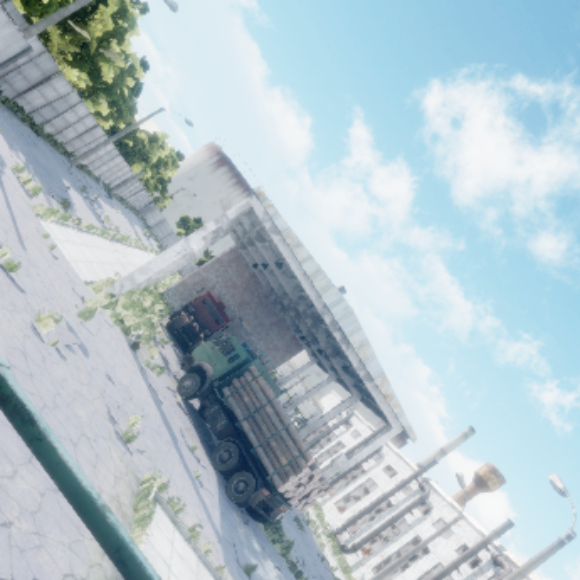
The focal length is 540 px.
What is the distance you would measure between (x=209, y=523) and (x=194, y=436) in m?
6.34

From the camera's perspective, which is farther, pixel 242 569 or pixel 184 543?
pixel 242 569

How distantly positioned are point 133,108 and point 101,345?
139 ft

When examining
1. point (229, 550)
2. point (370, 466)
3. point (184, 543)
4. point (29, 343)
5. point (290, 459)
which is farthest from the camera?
point (370, 466)

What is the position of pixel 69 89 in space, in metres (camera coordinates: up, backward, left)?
(12.88, -35.99, 14.35)

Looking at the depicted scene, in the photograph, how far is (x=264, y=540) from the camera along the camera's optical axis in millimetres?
22055

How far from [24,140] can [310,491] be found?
2407 centimetres

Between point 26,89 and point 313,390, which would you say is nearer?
point 26,89

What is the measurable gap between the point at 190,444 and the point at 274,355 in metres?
25.7

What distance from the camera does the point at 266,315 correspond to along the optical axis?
1807 inches

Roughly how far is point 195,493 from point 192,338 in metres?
19.0

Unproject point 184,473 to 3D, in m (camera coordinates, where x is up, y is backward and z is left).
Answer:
(-5.98, -17.11, 3.42)

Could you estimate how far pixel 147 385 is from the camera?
792 inches

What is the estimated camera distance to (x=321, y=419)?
32801mm

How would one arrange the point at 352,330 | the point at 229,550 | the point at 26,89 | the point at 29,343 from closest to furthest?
the point at 29,343, the point at 229,550, the point at 352,330, the point at 26,89

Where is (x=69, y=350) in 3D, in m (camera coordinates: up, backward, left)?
(-1.67, -14.39, 5.89)

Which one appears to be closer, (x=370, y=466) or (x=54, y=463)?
(x=54, y=463)

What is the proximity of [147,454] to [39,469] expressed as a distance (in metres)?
6.09

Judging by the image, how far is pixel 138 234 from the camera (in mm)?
68185

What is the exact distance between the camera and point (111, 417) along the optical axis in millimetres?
13832

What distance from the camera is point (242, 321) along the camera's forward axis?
45582 mm

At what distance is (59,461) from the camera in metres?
1.74

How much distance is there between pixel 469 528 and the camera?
43.5 meters
